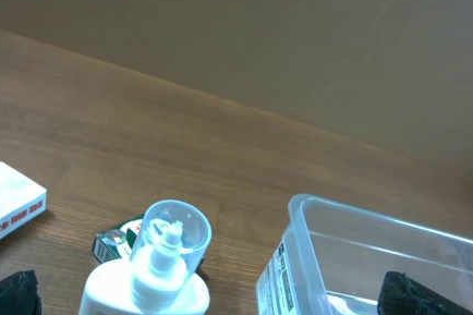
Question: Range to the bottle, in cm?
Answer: 15.3

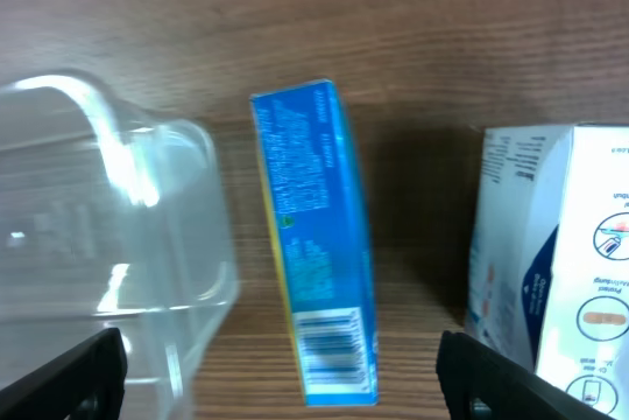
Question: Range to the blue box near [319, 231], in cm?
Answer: 12.7

